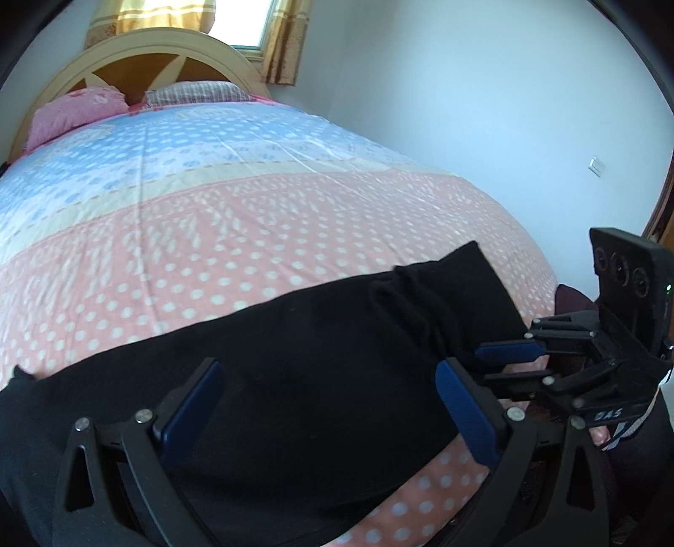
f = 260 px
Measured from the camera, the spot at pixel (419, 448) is 13 centimetres away.
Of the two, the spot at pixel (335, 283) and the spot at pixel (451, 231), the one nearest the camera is the spot at pixel (335, 283).
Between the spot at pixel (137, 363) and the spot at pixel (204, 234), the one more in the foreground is the spot at pixel (137, 363).
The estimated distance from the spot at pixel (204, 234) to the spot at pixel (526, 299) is 43 centimetres.
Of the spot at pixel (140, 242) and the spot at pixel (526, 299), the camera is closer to the spot at pixel (140, 242).
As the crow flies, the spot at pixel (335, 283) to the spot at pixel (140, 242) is 20 centimetres.
